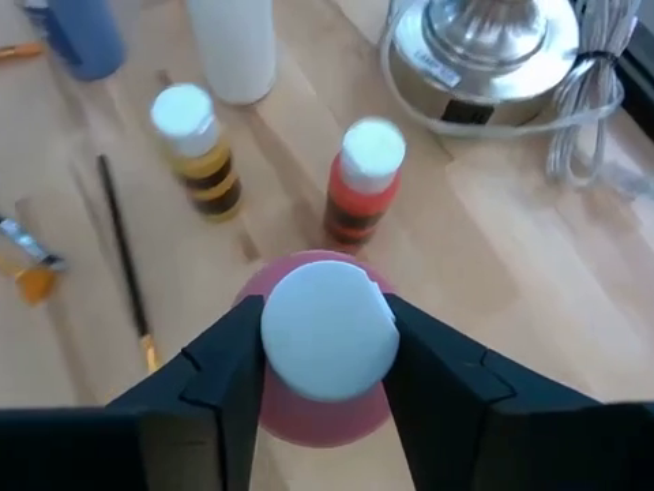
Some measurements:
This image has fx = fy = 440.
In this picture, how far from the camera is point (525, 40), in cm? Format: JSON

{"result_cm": 28.3}

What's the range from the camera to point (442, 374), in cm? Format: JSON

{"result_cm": 7.3}

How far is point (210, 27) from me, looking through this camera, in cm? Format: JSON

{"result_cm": 24.3}

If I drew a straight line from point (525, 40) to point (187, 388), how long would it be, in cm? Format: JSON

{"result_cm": 30.2}

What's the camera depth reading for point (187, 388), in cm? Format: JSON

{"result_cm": 6.1}

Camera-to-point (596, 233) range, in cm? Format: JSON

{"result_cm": 29.4}

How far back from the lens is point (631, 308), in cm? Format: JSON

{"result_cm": 28.0}

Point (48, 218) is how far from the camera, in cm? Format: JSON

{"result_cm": 27.3}

